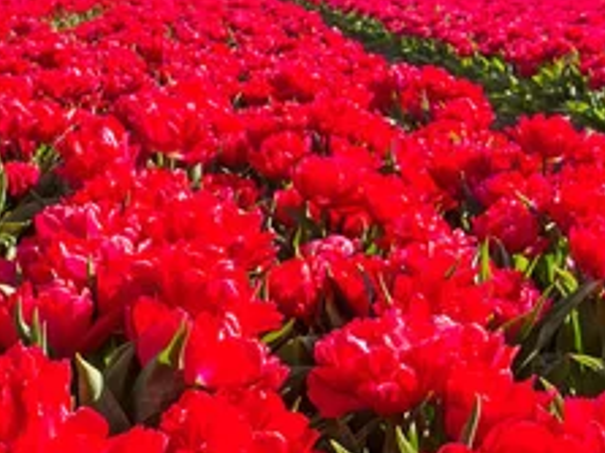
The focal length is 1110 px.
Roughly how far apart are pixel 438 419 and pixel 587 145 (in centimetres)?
249

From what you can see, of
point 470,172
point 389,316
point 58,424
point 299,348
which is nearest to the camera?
point 58,424

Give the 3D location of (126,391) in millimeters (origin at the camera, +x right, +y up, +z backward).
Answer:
(-342, -320, -2110)

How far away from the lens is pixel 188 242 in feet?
8.01

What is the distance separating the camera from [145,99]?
5122mm

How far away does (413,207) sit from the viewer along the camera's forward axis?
324 centimetres

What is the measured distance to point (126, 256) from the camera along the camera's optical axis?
2.23 m

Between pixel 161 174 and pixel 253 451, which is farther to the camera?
pixel 161 174

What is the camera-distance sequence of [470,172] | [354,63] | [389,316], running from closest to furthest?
1. [389,316]
2. [470,172]
3. [354,63]

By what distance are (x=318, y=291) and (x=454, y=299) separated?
43cm

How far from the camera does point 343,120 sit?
189 inches

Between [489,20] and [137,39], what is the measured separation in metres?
6.55

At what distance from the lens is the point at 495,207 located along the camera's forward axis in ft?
10.7

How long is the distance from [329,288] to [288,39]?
30.6 ft

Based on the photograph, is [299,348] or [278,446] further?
[299,348]

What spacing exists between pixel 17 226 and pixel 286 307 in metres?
1.67

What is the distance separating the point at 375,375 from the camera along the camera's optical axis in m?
1.77

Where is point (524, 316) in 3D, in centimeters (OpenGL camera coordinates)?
(48, -20, -243)

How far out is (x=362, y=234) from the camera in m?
3.30

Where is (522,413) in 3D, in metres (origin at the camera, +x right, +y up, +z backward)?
(0.33, -0.28, -1.64)

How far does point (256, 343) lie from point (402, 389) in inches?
10.1

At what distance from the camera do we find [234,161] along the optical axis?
15.5ft
